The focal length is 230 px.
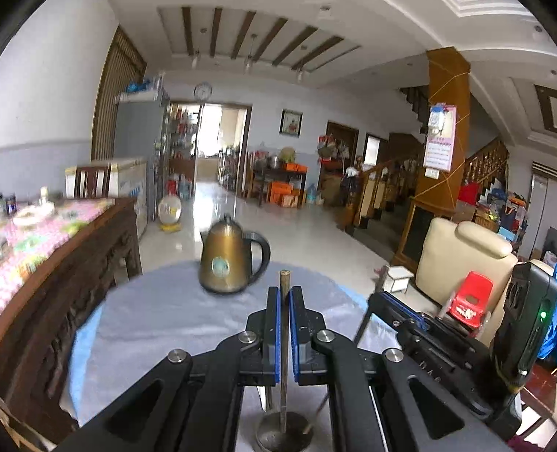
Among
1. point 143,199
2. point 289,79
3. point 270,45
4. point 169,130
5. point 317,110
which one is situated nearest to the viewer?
point 143,199

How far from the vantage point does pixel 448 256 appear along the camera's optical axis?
1.467m

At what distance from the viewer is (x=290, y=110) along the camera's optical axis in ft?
14.642

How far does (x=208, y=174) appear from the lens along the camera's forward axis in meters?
4.852

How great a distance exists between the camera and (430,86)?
1.627m

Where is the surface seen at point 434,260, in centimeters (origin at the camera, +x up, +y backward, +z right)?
(-29.3, -161.2, 138.3)

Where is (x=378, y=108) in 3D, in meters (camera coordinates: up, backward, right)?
(3.069, -4.780, 2.563)

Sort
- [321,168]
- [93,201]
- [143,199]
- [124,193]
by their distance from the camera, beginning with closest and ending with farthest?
1. [93,201]
2. [124,193]
3. [143,199]
4. [321,168]

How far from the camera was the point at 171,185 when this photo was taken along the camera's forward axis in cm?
373.3

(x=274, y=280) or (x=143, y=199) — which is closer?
(x=274, y=280)

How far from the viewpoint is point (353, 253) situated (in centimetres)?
262.9

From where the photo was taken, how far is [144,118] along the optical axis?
2.230m

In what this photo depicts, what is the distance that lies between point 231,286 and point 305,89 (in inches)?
197.19

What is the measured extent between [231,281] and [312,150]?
4787 millimetres

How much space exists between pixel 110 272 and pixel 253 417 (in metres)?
0.653

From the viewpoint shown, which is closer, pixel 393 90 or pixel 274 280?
pixel 274 280

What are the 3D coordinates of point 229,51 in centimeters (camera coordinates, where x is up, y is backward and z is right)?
(295.7, -287.6, -82.8)

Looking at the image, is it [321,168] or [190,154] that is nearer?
[190,154]

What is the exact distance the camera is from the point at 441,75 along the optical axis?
1463 millimetres

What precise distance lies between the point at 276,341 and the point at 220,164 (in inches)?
199.69

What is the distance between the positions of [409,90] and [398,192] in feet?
8.206

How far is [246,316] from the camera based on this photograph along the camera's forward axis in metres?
0.559

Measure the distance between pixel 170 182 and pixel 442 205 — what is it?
4.106m
